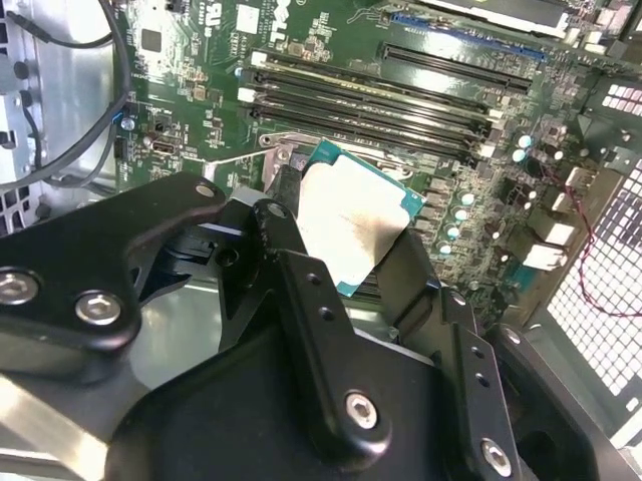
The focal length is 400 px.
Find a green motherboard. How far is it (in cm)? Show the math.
Position in the image: (462, 105)
Opposite edges: (116, 157), (592, 160)
Span in the image = sqrt((592 - 116)**2 + (160 - 157)**2) = 476 px
Physical span ~ 30.9 cm
Depth = focal length * physical span / span in the image = 400 * 30.9 / 476 = 26.0 cm
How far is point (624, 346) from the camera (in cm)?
21.2
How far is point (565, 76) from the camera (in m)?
0.239
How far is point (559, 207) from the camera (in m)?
0.264
